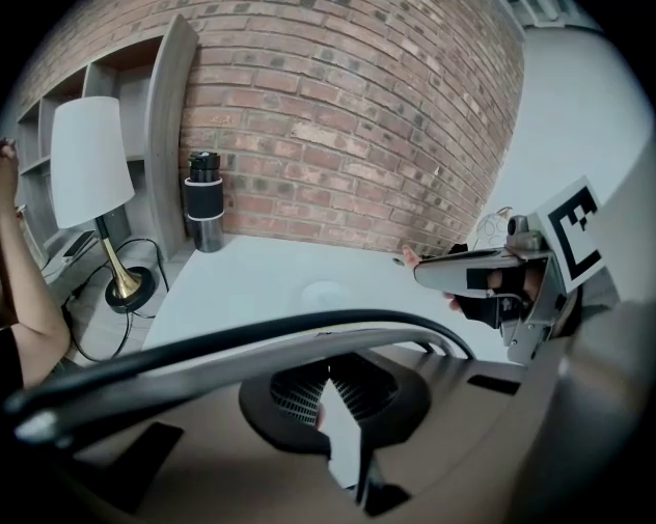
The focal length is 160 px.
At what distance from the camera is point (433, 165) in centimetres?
47.0

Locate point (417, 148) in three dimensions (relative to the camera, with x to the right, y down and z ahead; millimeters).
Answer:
(308, -387, 423)

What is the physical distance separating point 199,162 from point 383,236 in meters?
0.64

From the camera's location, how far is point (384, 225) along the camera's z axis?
23.37 inches

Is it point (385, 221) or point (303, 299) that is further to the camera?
point (385, 221)

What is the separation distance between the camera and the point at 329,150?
38.8 centimetres

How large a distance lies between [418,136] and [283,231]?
22.34 inches

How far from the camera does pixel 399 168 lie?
1.505 feet

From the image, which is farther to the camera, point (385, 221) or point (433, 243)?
point (433, 243)

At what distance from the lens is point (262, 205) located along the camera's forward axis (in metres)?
0.44

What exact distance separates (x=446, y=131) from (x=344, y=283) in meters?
0.67

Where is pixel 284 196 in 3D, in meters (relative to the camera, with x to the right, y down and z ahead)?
(-0.130, -0.197, 0.443)

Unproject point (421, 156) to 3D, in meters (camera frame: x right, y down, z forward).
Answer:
(0.333, -0.374, 0.442)

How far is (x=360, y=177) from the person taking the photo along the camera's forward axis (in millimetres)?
457

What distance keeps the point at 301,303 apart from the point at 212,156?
15.06 inches

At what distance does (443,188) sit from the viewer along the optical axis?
54.0 centimetres

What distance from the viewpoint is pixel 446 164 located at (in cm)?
47.5

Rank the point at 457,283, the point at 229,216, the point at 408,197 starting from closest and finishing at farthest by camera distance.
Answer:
the point at 457,283 < the point at 229,216 < the point at 408,197

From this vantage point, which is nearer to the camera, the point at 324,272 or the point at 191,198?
the point at 191,198

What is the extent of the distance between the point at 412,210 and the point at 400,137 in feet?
0.93

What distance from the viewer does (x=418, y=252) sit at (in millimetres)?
745

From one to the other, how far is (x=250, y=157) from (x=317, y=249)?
0.35m

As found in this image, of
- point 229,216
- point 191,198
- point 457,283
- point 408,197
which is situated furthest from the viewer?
point 408,197
